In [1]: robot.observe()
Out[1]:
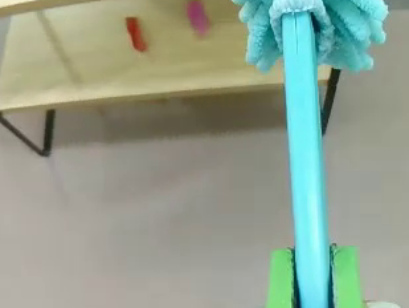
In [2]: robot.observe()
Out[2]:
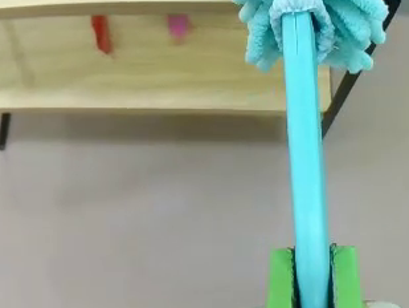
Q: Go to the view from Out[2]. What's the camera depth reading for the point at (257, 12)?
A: 5.7 in
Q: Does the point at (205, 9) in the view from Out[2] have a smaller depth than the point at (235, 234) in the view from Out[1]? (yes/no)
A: yes
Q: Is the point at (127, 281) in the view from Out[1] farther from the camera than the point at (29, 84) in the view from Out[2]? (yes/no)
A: yes
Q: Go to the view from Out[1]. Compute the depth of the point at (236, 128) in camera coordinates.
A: 26.4 in
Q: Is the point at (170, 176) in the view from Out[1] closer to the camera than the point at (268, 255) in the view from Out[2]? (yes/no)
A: no
